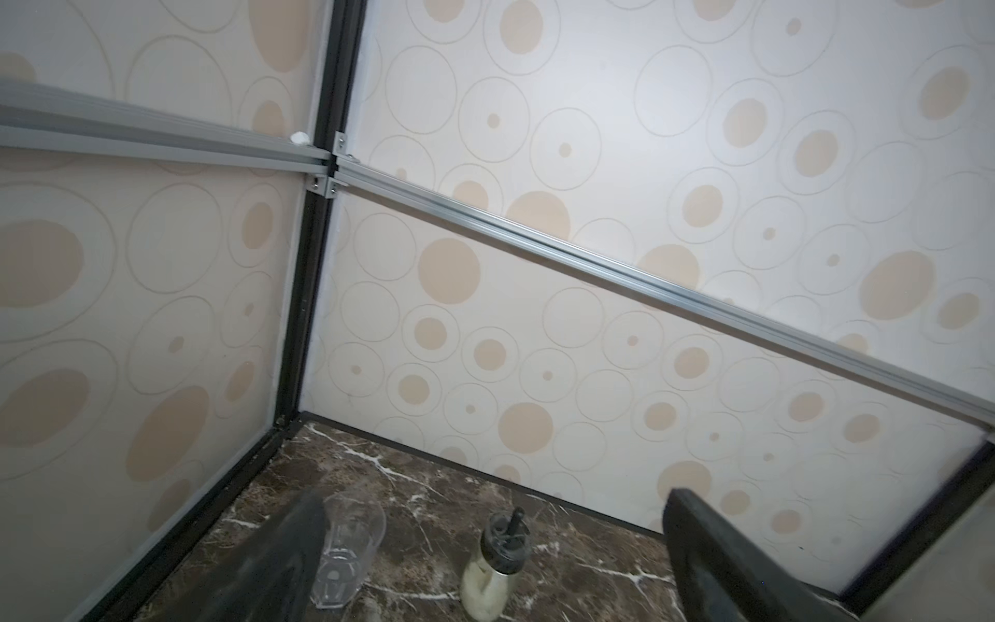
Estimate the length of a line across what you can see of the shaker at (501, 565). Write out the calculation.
Physical span ≈ 5.6 cm
Endpoints: (476, 553), (519, 574)
Span in the image = √((519 - 476)² + (574 - 553)²) = 48 px
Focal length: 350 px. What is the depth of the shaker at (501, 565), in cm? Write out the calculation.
Distance = focal length · physical span / span in the image = 350 · 5.6 / 48 = 40.8 cm
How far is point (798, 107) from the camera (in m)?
0.48
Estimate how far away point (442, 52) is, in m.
0.48
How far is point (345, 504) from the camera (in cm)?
50.4
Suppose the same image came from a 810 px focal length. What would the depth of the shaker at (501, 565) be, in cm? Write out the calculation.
Distance = focal length · physical span / span in the image = 810 · 5.6 / 48 = 94.5 cm
